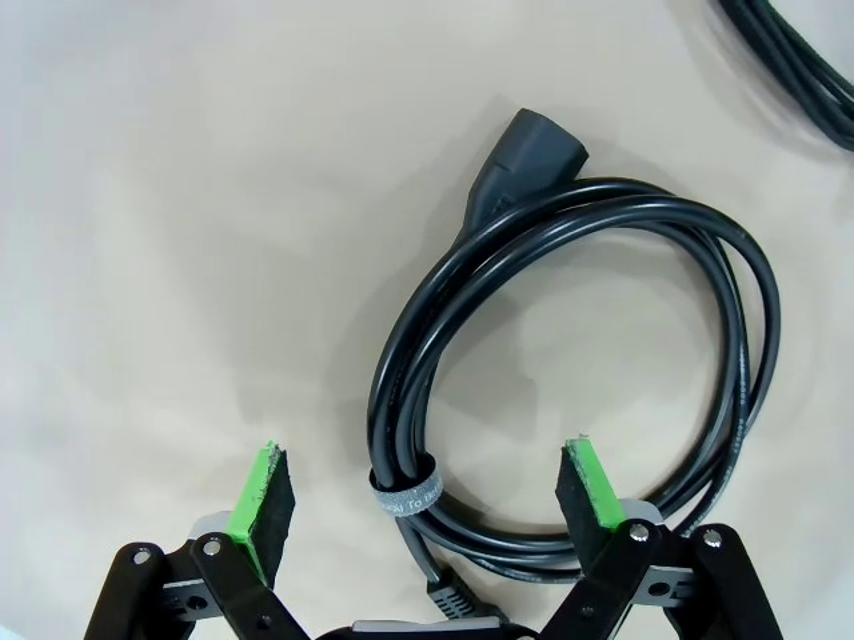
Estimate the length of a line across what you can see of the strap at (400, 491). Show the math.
Real span ≈ 2.1 cm
Opposite edges: (376, 499), (440, 479)
Span in pixels = √((440 - 376)² + (499 - 479)²) = 67 px
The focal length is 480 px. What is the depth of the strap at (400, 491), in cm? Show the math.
Depth = focal length · real span / span in pixels = 480 · 2.1 / 67 = 15.0 cm
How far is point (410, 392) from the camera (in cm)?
12.9
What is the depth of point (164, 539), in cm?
17.5
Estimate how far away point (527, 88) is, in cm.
12.5
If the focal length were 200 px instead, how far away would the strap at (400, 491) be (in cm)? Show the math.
Depth = focal length · real span / span in pixels = 200 · 2.1 / 67 = 6.3 cm
